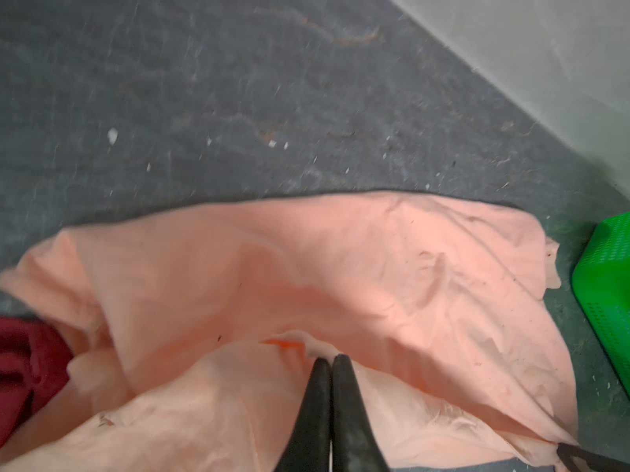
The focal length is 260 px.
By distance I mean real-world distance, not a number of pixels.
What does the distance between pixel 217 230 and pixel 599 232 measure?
2.075ft

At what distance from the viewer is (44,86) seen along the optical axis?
0.214 m

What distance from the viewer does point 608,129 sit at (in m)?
0.451

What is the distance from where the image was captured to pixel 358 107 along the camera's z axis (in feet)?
1.024

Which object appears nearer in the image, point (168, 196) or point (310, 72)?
point (168, 196)

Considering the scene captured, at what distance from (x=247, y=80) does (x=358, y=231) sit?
185 mm

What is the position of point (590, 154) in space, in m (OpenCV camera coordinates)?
(0.585, -0.160, 0.513)

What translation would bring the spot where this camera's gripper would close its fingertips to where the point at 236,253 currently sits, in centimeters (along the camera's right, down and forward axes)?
(-7.2, -3.3, 13.7)

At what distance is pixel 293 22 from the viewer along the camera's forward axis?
0.967 feet

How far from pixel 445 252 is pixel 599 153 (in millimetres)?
498

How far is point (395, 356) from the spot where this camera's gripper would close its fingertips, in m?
0.218

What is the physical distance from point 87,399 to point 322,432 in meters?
0.196

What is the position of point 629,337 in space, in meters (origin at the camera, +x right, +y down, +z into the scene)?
(0.474, 0.144, 0.372)

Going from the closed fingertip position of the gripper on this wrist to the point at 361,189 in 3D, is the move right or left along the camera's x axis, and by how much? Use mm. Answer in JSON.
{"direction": "right", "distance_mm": 48}

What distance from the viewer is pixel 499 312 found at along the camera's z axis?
1.138ft

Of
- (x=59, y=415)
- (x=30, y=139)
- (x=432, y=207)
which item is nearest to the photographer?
(x=59, y=415)

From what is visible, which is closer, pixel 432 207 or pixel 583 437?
pixel 432 207

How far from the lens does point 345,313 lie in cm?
27.0

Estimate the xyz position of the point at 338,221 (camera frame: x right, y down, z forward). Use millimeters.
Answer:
(25, -15, 278)

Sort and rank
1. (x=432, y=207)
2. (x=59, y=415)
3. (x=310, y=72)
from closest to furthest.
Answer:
(x=59, y=415) < (x=310, y=72) < (x=432, y=207)

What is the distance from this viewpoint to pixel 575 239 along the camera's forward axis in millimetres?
445

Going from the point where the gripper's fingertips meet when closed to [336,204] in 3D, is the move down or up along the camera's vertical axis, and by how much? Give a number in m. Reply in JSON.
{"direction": "up", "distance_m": 0.079}

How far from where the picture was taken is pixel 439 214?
12.59 inches

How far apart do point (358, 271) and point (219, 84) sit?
0.729 ft

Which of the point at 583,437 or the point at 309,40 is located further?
the point at 583,437

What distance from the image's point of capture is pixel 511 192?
39.6 cm

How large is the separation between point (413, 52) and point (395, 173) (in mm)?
179
